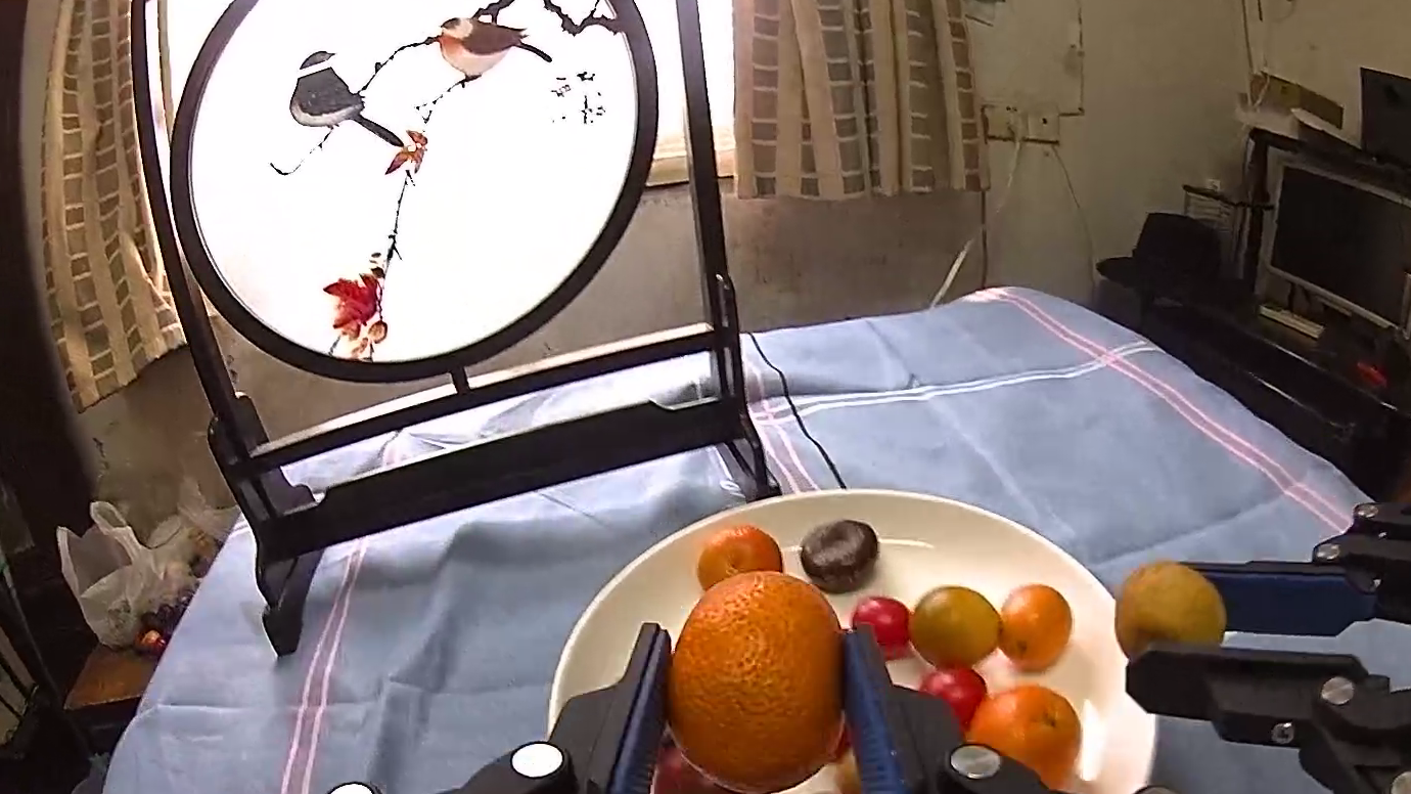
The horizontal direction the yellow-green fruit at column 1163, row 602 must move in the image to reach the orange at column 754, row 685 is left.
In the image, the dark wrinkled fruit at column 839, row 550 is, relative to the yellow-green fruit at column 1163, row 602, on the left.
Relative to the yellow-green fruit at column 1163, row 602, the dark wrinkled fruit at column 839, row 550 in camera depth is farther.
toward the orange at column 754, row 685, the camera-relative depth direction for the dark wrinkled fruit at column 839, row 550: closer
